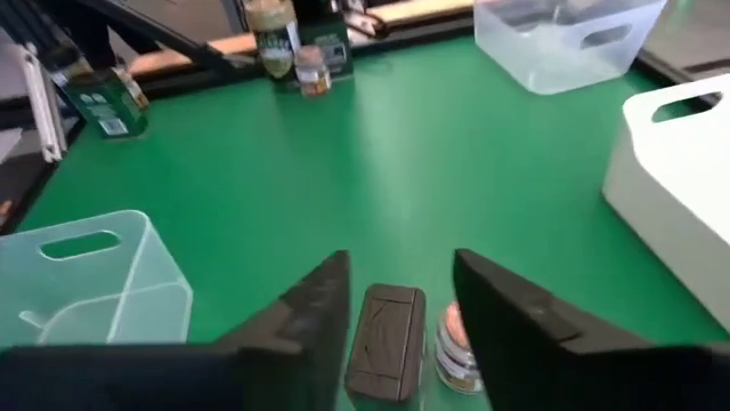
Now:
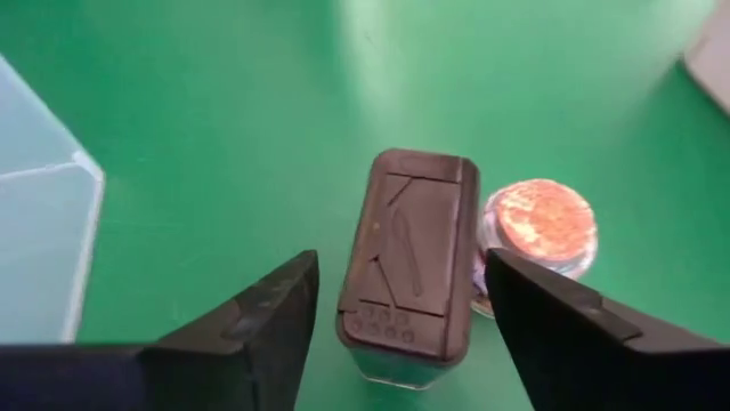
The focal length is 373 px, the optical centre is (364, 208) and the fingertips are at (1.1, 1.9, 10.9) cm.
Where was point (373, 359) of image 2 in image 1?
[362, 404]
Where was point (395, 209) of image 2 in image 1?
[377, 319]
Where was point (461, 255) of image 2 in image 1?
[412, 345]
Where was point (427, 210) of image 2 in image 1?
[394, 319]
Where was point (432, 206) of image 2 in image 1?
[397, 317]
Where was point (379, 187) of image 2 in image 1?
[368, 306]
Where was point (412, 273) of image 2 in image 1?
[384, 355]
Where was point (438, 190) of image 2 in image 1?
[400, 307]
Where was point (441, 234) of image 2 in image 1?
[401, 333]
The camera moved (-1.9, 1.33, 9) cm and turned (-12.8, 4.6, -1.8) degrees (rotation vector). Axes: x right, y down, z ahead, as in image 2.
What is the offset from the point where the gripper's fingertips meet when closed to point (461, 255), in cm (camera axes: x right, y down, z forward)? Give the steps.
Same point in image 1: (412, 345)
Lens distortion: small
Corrected for the turn = (412, 345) rotated by (12.8, -4.6, 1.8) degrees = (377, 257)
Parallax in x = 377 - 461 = -84 px
Pixels from centre = 377 - 364 = 13 px
Depth = (focal length * move right - pixels from centre * move ahead) / parallax = (373 * (-1.9) - 13 * 9) / (-84) = (-708.7 - 117) / (-84) = -825.7 / (-84) = 9.8 cm
Right of the camera = (x - centre x) * depth / focal length = (461 - 364) * 9.8 / 373 = 2.5 cm
Down from the camera = (y - centre y) * depth / focal length = (255 - 208) * 9.8 / 373 = 1.2 cm
From the fingertips = (right, down, depth) - fingertips = (2.5, 1.2, 9.8) - (1.1, 1.9, 10.9) = (1.4, -0.7, -1.1) cm
Is that point where the fingertips would close? yes
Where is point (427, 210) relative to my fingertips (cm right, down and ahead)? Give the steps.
Same point in image 1: (394, 319)
Lens distortion: small
Corrected for the turn = (394, 319) rotated by (12.8, -4.6, 1.8) degrees = (361, 233)
Parallax in x = 361 - 427 = -66 px
Pixels from centre = 361 - 364 = -3 px
Depth = (focal length * move right - pixels from centre * move ahead) / parallax = (373 * (-1.9) - (-3) * 9) / (-66) = (-708.7 - (-27)) / (-66) = -681.7 / (-66) = 10.3 cm
Right of the camera = (x - centre x) * depth / focal length = (427 - 364) * 10.3 / 373 = 1.7 cm
Down from the camera = (y - centre y) * depth / focal length = (210 - 208) * 10.3 / 373 = 0.1 cm
From the fingertips = (right, down, depth) - fingertips = (1.7, 0.1, 10.3) - (1.1, 1.9, 10.9) = (0.6, -1.8, -0.6) cm
Is that point where the fingertips would close? no
